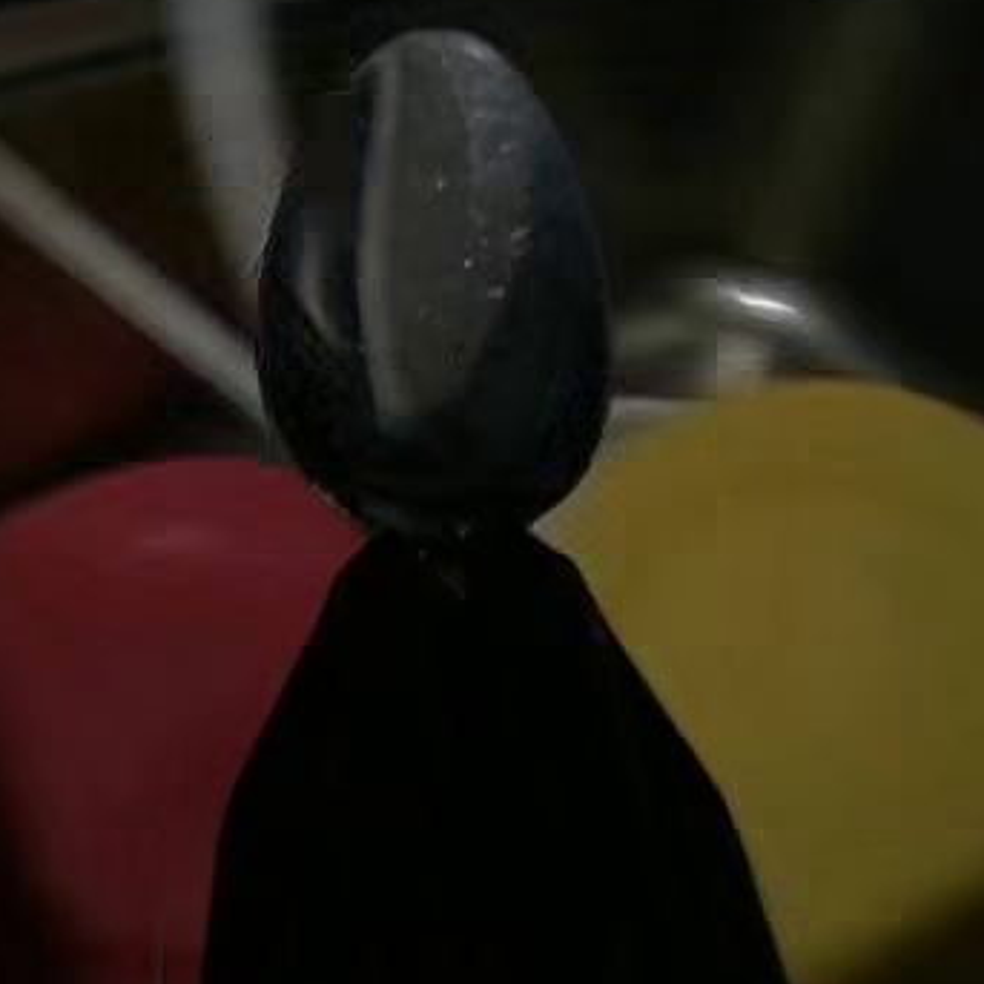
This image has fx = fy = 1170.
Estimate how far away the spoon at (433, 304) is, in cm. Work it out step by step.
True size ≈ 4.5 cm
Edge pixels: (433, 30), (433, 529)
Size in the image = 529 − 30 = 499 px
Depth = focal length × true size ÷ size in the image = 1170 × 4.5 ÷ 499 = 10.6 cm
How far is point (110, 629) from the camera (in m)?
0.396
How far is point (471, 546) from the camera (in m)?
0.101
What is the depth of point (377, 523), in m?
0.104
